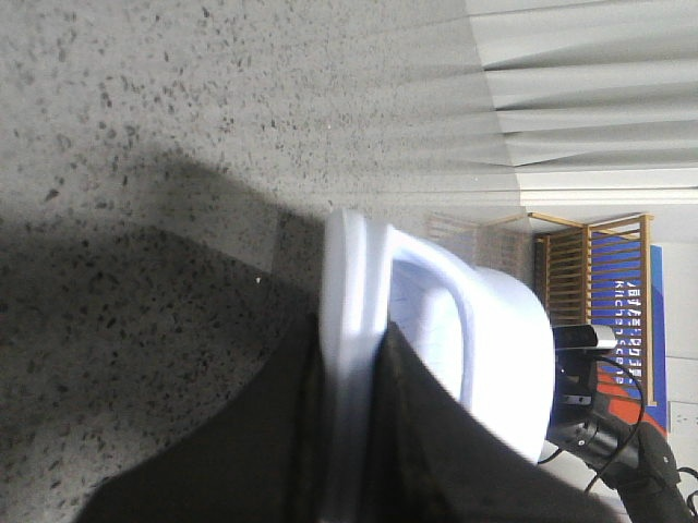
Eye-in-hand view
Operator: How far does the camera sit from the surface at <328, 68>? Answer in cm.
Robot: approximately 25.4 cm
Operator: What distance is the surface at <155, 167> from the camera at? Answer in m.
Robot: approximately 0.150 m
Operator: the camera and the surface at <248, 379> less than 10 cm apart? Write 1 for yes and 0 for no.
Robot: 0
